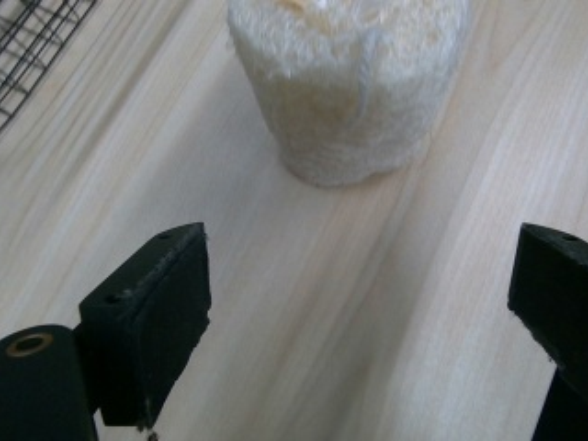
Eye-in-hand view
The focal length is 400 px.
* **lens-to-point at [294, 346] distance (centimeters):** 15.7
* **the point at [248, 153] camera distance (centimeters):** 17.3
* **nearest pick (the point at [375, 92], the point at [214, 28]):** point at [375, 92]
* **camera range to the point at [550, 52] (centimeters):** 17.5
* **depth of the point at [173, 245] (centimeters):** 8.5
